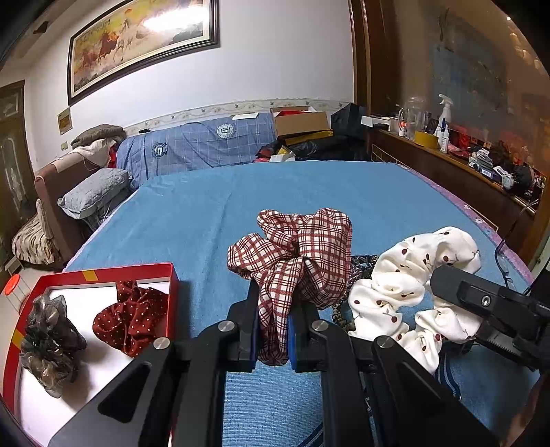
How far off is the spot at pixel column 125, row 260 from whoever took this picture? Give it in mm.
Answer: 268 mm
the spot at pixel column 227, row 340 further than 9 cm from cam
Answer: No
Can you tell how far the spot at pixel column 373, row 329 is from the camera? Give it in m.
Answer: 0.104 m
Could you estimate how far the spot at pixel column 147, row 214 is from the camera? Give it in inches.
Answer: 15.3 in
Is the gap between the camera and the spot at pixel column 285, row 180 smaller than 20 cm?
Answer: No
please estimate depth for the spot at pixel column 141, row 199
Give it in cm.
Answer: 45.3 cm
